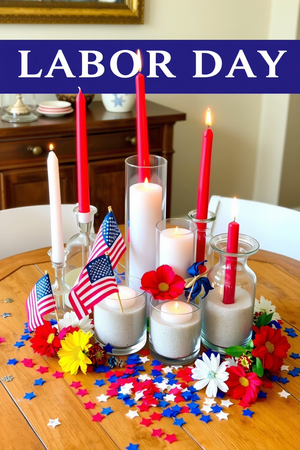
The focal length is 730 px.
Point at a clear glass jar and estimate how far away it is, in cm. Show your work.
Location: (242, 307)
Edges: (222, 352), (239, 234)
Span in pixels = √((239 − 222)² + (352 − 234)²) = 119 px
True span ≈ 20.5 cm
Depth = focal length × true span ÷ span in pixels = 730 × 20.5 ÷ 119 = 125.8 cm
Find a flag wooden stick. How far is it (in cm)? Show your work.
Location: (118, 294)
Edges: (109, 207), (121, 311)
Span in pixels = √((121 − 109)² + (311 − 207)²) = 105 px
True span ≈ 18.2 cm
Depth = focal length × true span ÷ span in pixels = 730 × 18.2 ÷ 105 = 126.5 cm
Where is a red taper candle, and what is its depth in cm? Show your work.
Location: (204, 187)
Edges: (199, 262), (208, 109)
Span in pixels = √((208 − 199)² + (262 − 109)²) = 153 px
True span ≈ 26.5 cm
Depth = focal length × true span ÷ span in pixels = 730 × 26.5 ÷ 153 = 126.4 cm
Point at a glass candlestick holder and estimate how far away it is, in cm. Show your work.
Location: (80, 246)
Edges: (69, 285), (90, 206)
Span in pixels = √((90 − 69)² + (285 − 206)²) = 82 px
True span ≈ 15.4 cm
Depth = focal length × true span ÷ span in pixels = 730 × 15.4 ÷ 82 = 137.1 cm
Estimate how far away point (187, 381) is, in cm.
124.2
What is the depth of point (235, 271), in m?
1.26
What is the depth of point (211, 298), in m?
1.27
